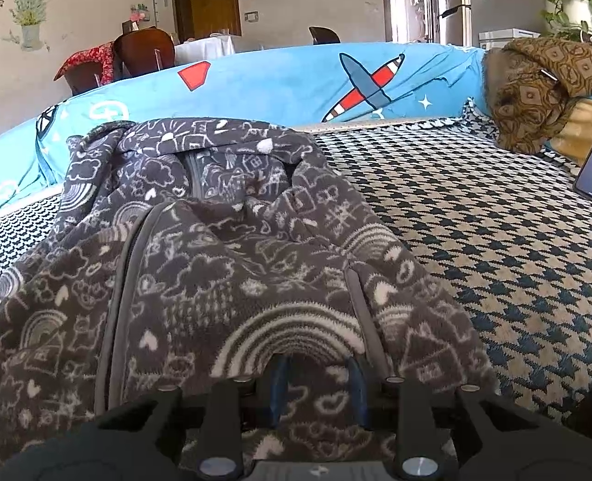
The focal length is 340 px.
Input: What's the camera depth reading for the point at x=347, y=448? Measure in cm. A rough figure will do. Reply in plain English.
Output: Along the camera's viewing axis, the point at x=347, y=448 is 12 centimetres out.
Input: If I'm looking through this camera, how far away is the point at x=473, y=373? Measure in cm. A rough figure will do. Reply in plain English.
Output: Looking through the camera, the point at x=473, y=373 is about 14 centimetres away.
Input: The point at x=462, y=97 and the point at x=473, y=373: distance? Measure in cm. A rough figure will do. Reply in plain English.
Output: In the real scene, the point at x=462, y=97 and the point at x=473, y=373 are separated by 60 centimetres, point to point.
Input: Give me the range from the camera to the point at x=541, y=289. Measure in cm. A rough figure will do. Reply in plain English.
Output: Relative to the camera, the point at x=541, y=289 sits at a depth of 18 centimetres.
